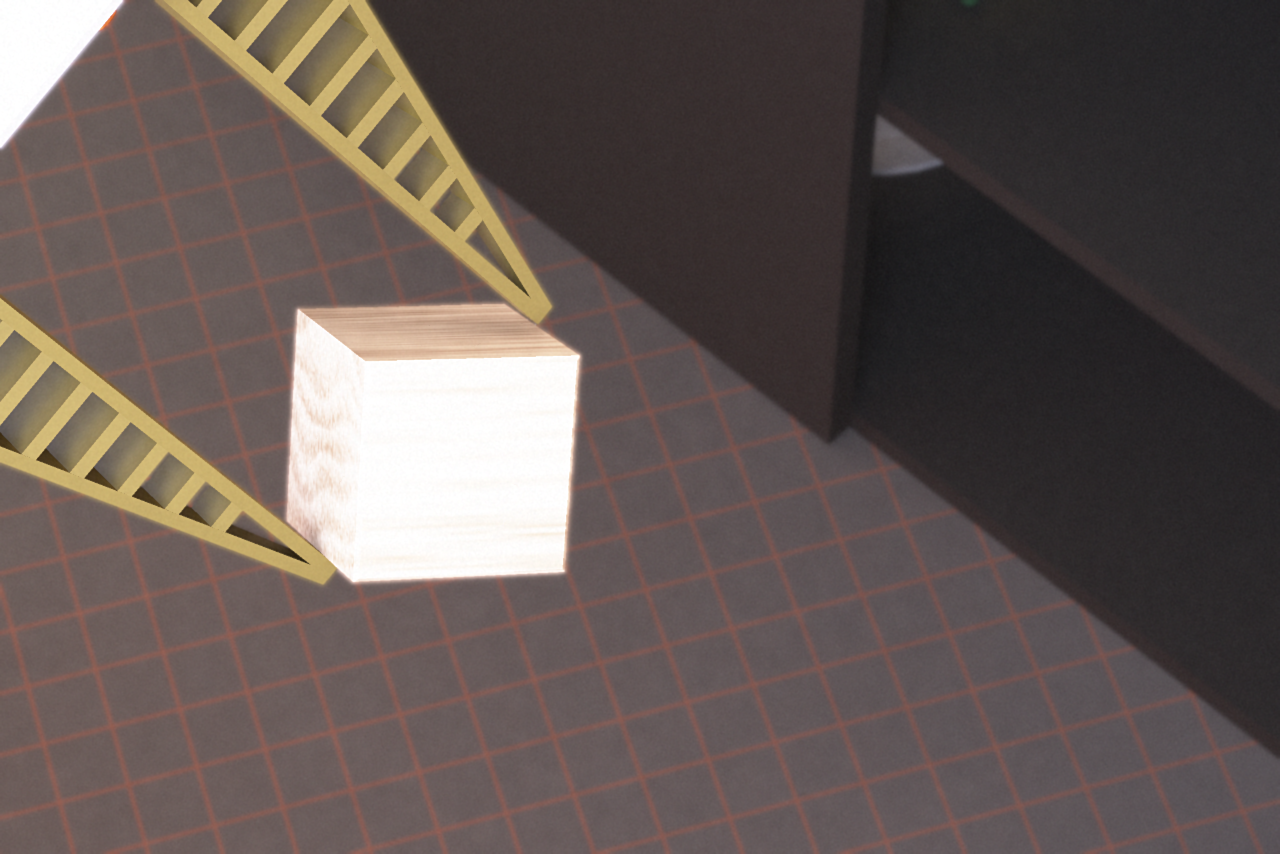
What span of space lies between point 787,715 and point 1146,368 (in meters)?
0.231

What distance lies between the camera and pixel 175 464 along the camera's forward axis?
72.9cm

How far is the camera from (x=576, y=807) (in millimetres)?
1900

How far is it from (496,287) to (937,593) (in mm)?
1238

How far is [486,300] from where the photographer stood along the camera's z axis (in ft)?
6.706

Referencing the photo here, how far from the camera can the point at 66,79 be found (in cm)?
211.1

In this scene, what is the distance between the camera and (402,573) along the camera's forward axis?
727 millimetres

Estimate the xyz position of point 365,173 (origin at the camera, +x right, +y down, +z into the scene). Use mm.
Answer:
(-42, -39, 719)

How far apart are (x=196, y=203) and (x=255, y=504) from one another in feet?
4.448

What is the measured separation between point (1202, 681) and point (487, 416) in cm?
122.9

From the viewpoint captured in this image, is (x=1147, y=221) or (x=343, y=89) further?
(x=1147, y=221)

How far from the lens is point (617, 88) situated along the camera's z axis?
76.24 inches

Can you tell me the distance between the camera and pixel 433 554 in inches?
28.68

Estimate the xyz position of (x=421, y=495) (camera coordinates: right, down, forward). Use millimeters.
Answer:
(-34, 11, 725)

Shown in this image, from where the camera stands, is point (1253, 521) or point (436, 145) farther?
point (1253, 521)

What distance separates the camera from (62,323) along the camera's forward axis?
80.10 inches

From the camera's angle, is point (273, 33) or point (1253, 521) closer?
point (273, 33)
